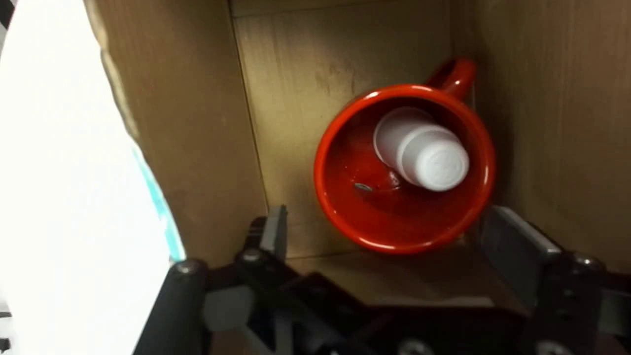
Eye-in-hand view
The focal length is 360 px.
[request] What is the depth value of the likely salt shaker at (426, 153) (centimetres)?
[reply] Depth: 18.4 cm.
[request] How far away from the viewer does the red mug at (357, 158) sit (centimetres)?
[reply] 25.6 cm, roughly.
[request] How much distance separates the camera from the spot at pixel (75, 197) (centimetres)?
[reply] Looks like 31.8 cm.
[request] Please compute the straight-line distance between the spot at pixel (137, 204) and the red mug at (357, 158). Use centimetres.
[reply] Estimated: 19.5 cm.
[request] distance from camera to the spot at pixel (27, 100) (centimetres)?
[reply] It's about 29.5 cm away.
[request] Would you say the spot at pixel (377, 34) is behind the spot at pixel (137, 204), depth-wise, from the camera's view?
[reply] No
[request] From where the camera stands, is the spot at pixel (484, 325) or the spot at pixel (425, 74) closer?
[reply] the spot at pixel (484, 325)
